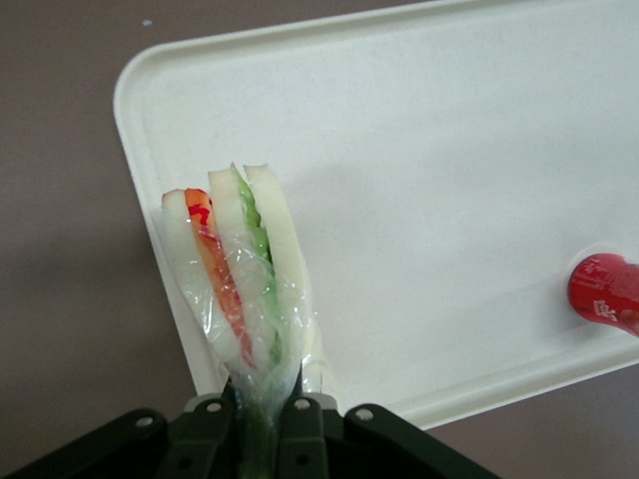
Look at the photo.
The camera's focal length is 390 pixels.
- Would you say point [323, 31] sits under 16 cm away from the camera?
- No
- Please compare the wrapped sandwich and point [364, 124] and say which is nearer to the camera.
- The wrapped sandwich
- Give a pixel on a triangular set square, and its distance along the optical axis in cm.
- I can't find the triangular set square in this picture.
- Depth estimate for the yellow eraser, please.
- No yellow eraser in view, so I can't say.
